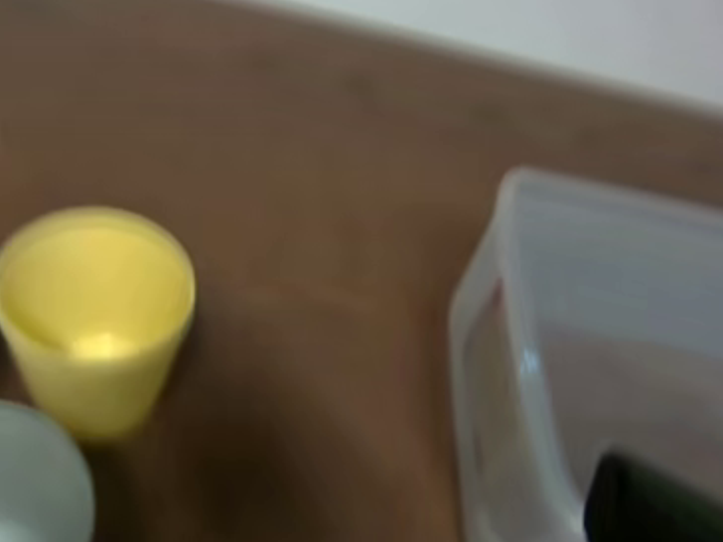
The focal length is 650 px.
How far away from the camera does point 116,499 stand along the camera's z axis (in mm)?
273

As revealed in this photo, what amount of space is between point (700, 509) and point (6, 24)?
0.542 meters

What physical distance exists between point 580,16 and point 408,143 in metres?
0.224

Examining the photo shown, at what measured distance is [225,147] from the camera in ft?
1.445

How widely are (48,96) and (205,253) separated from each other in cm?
17.6

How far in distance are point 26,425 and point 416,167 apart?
13.61 inches

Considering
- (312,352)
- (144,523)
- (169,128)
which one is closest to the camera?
(144,523)

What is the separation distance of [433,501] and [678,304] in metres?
0.195

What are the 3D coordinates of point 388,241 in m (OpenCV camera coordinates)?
(0.016, -0.020, 0.427)

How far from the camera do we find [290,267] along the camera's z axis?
38.8 cm

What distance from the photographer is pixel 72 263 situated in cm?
27.3

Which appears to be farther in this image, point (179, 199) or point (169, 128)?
point (169, 128)

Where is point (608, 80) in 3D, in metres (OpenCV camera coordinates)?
(0.231, -0.181, 0.644)

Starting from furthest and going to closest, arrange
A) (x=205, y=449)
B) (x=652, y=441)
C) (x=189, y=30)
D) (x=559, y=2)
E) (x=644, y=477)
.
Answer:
(x=559, y=2), (x=189, y=30), (x=652, y=441), (x=205, y=449), (x=644, y=477)

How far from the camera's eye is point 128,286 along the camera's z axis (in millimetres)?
286

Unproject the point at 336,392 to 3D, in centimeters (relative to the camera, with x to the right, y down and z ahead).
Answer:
(-1.4, 6.3, 34.2)

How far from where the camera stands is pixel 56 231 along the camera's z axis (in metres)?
0.258

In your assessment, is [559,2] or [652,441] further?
[559,2]

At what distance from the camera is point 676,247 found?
0.372 meters

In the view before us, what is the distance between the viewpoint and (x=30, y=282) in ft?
0.856

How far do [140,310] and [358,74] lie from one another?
1.078 feet

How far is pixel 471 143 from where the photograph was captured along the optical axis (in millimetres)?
525

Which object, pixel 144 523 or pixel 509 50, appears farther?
pixel 509 50
